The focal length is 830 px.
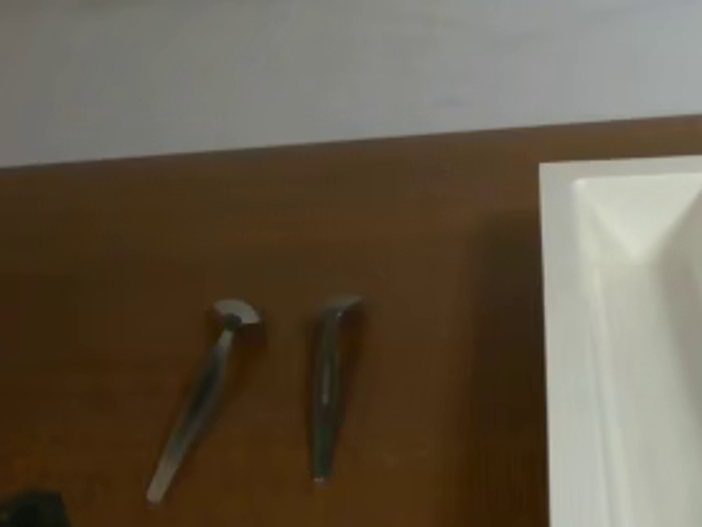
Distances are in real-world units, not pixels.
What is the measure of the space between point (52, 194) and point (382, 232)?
0.267m

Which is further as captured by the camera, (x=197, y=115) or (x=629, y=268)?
(x=197, y=115)

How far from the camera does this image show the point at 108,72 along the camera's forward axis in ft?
2.095

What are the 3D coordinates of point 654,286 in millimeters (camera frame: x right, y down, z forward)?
(157, 12, 410)

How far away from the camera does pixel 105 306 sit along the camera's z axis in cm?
48.1

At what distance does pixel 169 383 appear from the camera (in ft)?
1.346

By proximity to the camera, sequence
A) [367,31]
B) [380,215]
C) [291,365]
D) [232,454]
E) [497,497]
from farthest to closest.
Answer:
[367,31] → [380,215] → [291,365] → [232,454] → [497,497]

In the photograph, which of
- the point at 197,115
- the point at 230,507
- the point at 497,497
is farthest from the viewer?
the point at 197,115

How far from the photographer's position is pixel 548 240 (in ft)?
1.199

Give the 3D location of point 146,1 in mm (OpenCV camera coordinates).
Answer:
(-143, -187, 607)

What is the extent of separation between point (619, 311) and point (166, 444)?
219 mm

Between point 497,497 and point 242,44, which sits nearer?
point 497,497

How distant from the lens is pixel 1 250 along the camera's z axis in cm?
56.3

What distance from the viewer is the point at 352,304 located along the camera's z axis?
0.437 m

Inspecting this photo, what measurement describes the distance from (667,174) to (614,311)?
0.077 meters

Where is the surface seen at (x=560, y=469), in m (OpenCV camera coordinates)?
(0.064, 0.063, 0.247)

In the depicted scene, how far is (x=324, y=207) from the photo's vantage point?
54.2 centimetres

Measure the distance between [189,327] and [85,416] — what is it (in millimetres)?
72

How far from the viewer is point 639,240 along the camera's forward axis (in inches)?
16.58

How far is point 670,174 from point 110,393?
0.295 metres

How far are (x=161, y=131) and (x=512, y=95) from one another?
0.269 meters

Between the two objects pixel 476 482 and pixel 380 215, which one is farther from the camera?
pixel 380 215

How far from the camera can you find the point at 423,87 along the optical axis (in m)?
0.607
